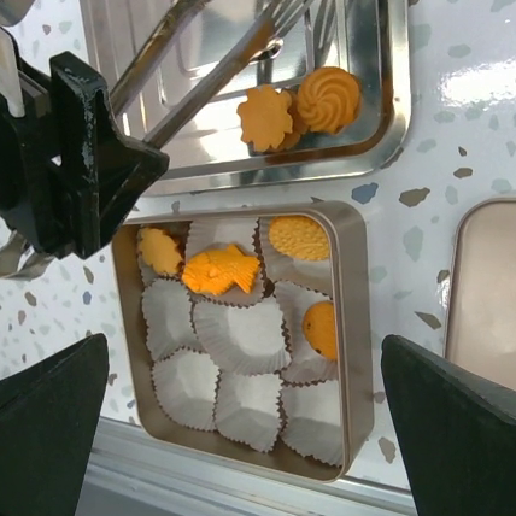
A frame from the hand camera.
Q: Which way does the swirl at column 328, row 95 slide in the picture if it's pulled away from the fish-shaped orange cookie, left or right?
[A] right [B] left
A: [A] right
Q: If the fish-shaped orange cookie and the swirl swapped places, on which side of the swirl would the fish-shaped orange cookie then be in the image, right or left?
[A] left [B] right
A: [B] right
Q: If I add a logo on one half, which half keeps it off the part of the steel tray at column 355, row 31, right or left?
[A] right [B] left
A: [B] left
